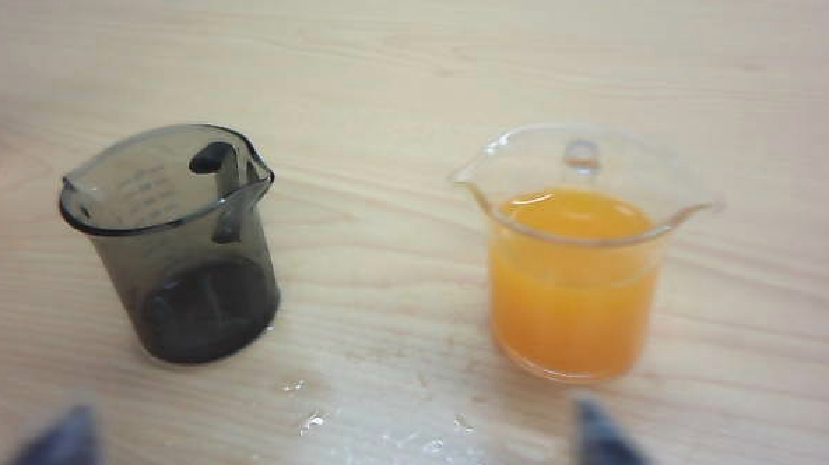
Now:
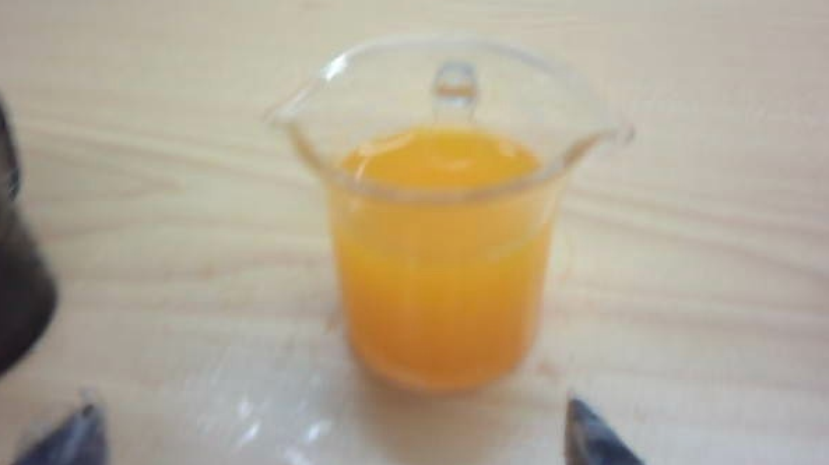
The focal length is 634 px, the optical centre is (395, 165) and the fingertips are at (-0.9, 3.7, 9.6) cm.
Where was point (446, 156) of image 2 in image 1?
[575, 210]
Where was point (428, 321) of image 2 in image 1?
[560, 329]
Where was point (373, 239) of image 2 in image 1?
[524, 267]
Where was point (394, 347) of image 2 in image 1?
[532, 346]
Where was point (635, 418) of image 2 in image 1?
[721, 417]
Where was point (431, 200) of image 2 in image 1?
[569, 244]
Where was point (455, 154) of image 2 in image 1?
[581, 209]
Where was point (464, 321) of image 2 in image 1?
[588, 332]
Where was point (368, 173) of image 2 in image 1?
[518, 219]
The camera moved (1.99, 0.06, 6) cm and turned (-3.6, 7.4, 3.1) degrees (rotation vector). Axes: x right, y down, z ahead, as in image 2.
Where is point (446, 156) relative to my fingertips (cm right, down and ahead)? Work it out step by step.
In image 1: (575, 210)
Lens distortion: small
Corrected for the turn = (575, 210) rotated by (3.6, -7.4, -3.1) degrees = (490, 162)
Parallax in x = 490 - 446 = 44 px
Pixels from centre = 490 - 395 = 95 px
Depth = (focal length · move right - pixels from centre · move ahead) / parallax = (634 · 1.99 - 95 · 6) / 44 = (1261.66 - 570) / 44 = 691.66 / 44 = 15.7 cm
Right of the camera = (x - centre x) · depth / focal length = (446 - 395) · 15.7 / 634 = 1.3 cm
Down from the camera = (y - centre y) · depth / focal length = (156 - 165) · 15.7 / 634 = -0.2 cm
From the fingertips = (right, down, depth) - fingertips = (1.3, -0.2, 15.7) - (-0.9, 3.7, 9.6) = (2.2, -3.9, 6.1) cm
Is that point where the fingertips would close? no
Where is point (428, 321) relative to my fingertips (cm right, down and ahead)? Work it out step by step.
In image 1: (560, 329)
Lens distortion: small
Corrected for the turn = (560, 329) rotated by (3.6, -7.4, -3.1) degrees = (481, 277)
Parallax in x = 481 - 428 = 53 px
Pixels from centre = 481 - 395 = 86 px
Depth = (focal length · move right - pixels from centre · move ahead) / parallax = (634 · 1.99 - 86 · 6) / 53 = (1261.66 - 516) / 53 = 745.66 / 53 = 14.1 cm
Right of the camera = (x - centre x) · depth / focal length = (428 - 395) · 14.1 / 634 = 0.7 cm
Down from the camera = (y - centre y) · depth / focal length = (321 - 165) · 14.1 / 634 = 3.5 cm
From the fingertips = (right, down, depth) - fingertips = (0.7, 3.5, 14.1) - (-0.9, 3.7, 9.6) = (1.6, -0.2, 4.5) cm
Is that point where the fingertips would close? no
